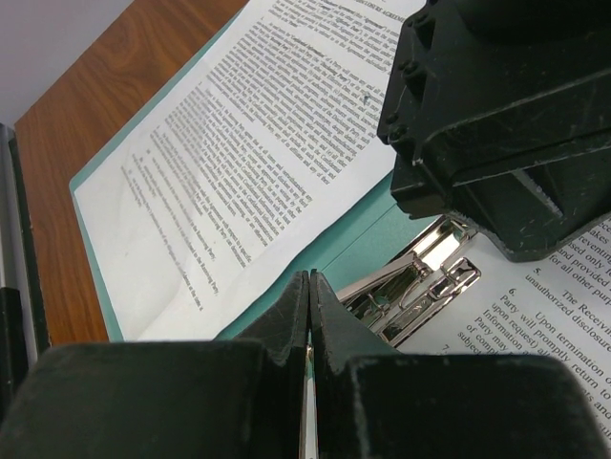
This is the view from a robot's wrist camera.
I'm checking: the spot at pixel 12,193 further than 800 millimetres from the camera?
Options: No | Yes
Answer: No
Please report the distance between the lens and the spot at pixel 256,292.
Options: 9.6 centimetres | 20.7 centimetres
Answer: 20.7 centimetres
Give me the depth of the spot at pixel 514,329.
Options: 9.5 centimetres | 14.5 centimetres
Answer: 14.5 centimetres
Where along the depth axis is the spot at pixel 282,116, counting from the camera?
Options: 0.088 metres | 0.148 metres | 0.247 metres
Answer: 0.247 metres
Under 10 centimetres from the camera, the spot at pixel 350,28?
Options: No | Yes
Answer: No
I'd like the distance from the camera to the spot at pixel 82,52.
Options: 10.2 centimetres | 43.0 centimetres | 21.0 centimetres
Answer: 43.0 centimetres
